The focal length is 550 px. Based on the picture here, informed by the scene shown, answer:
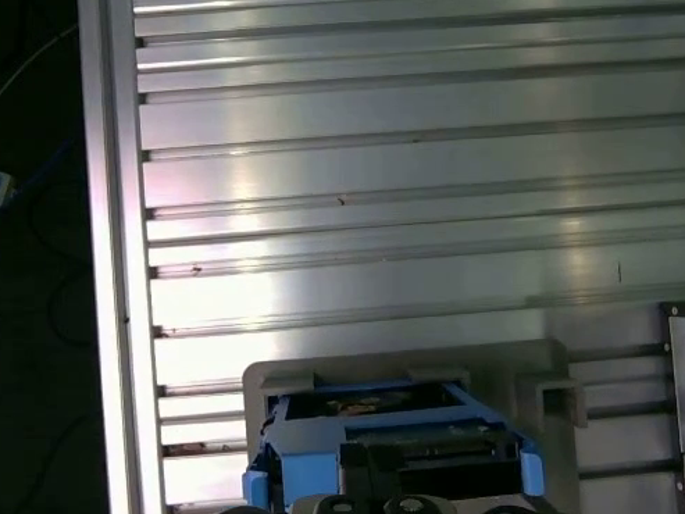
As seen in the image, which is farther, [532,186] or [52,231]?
[52,231]

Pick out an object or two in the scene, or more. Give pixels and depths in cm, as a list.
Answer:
- disk [392, 418]: 25.7 cm

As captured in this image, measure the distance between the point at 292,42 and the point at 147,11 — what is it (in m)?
0.103

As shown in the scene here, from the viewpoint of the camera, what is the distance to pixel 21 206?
116.9cm

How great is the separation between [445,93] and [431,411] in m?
0.223

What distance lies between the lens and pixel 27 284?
1.162 metres

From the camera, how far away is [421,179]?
1.244 feet

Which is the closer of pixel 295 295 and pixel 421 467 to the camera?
pixel 421 467

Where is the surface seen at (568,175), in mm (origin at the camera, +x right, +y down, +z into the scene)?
(157, -56, 383)

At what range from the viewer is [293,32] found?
0.381m

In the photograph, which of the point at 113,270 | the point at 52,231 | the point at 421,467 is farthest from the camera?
the point at 52,231

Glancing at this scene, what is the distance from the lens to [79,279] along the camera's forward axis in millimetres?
1170

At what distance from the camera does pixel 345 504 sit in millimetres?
116

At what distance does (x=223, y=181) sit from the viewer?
37.4 centimetres

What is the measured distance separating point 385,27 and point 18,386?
1.142 metres

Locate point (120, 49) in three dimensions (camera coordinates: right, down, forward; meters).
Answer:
(-0.153, -0.143, 0.374)

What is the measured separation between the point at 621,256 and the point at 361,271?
18.0 centimetres

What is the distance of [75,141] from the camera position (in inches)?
46.64
